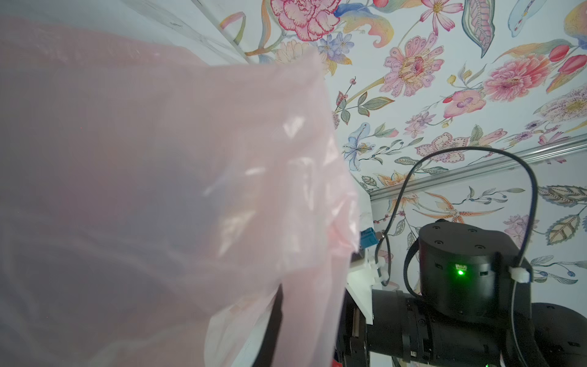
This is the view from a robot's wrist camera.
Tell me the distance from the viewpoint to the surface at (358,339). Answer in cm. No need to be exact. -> ~19 centimetres.
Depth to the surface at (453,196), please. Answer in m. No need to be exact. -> ~0.77 metres.
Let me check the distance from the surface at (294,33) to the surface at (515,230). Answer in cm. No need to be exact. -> ~84 centimetres.
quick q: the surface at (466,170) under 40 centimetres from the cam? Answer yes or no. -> No.
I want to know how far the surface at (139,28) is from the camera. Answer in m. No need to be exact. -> ~0.29 metres.
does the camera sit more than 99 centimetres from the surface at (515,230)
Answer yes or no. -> No.
